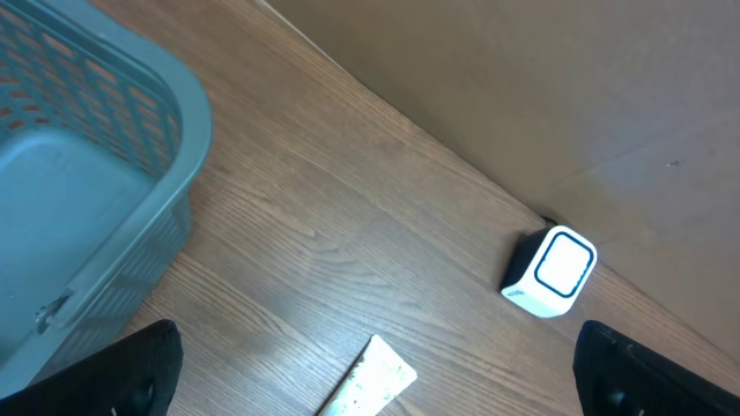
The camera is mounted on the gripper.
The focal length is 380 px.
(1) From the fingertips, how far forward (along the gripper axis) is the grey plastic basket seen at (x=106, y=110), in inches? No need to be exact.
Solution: 11 in
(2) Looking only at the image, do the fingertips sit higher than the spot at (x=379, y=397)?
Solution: yes
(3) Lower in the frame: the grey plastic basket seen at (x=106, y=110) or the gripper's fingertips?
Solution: the gripper's fingertips
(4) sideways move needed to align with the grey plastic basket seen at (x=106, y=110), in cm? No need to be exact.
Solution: 25 cm to the left
